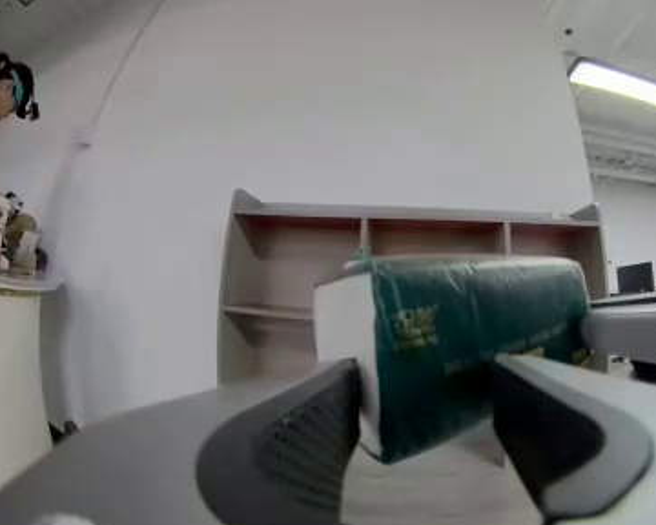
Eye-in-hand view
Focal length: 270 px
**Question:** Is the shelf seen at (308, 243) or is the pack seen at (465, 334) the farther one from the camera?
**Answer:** shelf

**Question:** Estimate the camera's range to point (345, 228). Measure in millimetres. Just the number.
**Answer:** 681

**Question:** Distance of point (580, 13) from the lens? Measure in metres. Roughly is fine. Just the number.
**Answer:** 0.83

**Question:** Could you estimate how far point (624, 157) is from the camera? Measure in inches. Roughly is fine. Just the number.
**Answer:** 82

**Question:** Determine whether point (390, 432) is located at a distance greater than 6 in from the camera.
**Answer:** nope

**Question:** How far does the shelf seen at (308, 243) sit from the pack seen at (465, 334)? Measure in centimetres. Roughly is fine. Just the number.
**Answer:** 66

